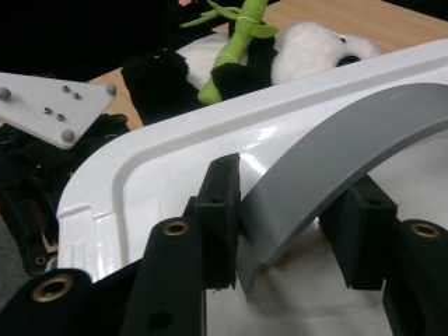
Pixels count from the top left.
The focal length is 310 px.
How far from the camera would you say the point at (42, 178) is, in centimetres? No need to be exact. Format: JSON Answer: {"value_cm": 21}
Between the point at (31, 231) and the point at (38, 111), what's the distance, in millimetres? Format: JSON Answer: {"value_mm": 73}
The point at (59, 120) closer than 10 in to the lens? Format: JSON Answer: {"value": true}
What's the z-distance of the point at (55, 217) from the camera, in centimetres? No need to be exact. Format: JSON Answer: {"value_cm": 21}
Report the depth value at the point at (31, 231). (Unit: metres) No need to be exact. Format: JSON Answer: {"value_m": 0.19}
